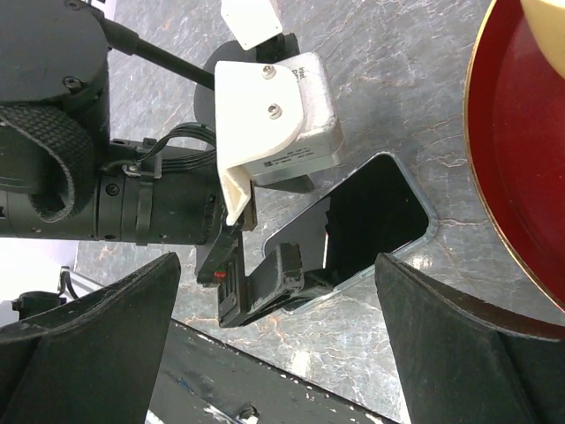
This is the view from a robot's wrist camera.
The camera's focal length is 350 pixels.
Relative to the camera, is the spot at (289, 109) nearer than the spot at (359, 265)?
1. Yes
2. No
1
Please report the distance between the lens and the phone at pixel (380, 221).
1. 0.385 m
2. 0.157 m
3. 0.101 m
4. 0.246 m
4
distance camera the spot at (391, 43)
1. 0.492 m
2. 0.271 m
2
